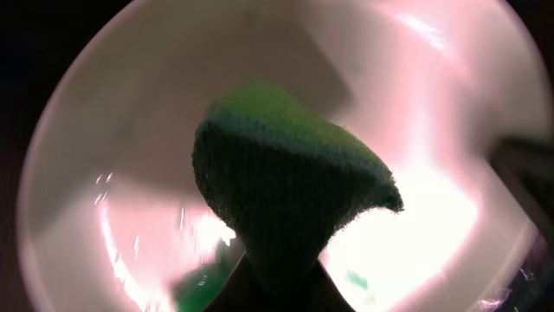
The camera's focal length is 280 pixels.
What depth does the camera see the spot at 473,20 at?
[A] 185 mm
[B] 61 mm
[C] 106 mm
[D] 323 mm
C
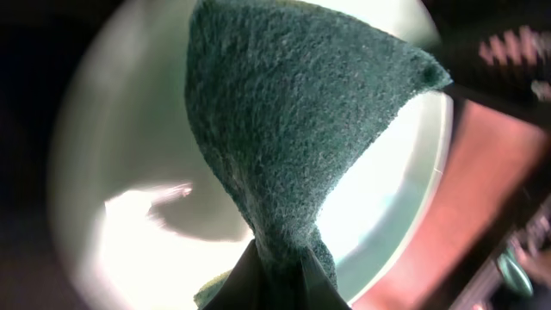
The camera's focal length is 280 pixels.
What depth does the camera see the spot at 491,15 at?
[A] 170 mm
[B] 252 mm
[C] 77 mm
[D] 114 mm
D
